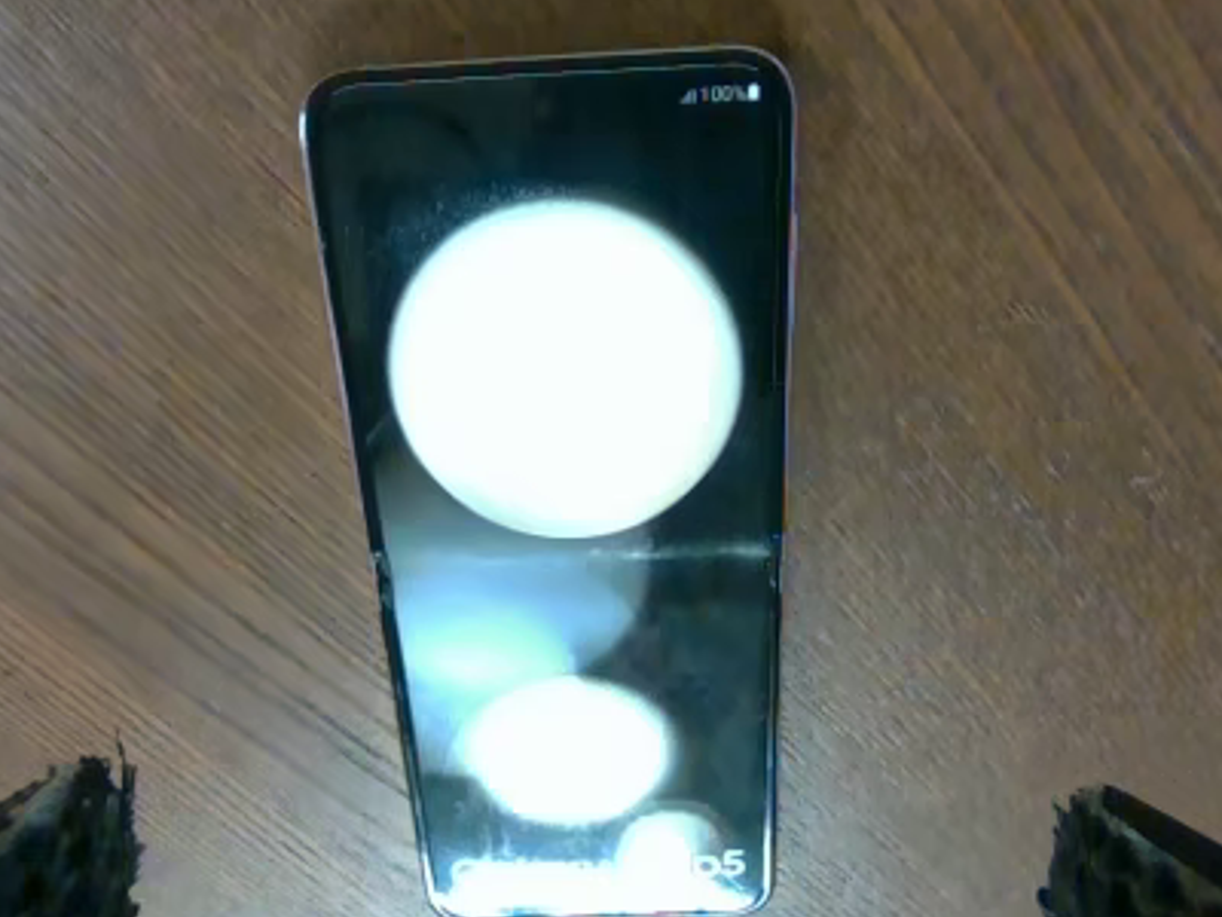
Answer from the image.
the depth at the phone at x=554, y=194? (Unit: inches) 5.8in
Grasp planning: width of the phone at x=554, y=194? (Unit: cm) 7.0cm
